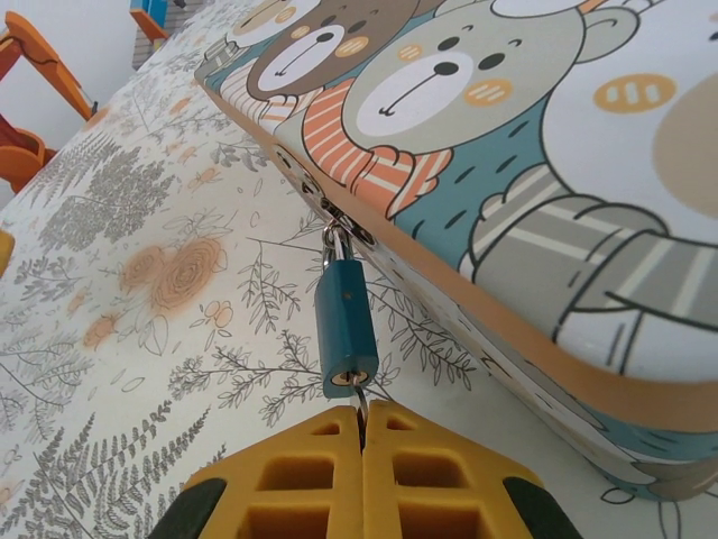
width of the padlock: 1.2 centimeters.
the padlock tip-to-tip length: 4.2 centimeters.
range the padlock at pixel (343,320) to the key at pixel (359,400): 1.8 centimeters.
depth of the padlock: 9.2 centimeters.
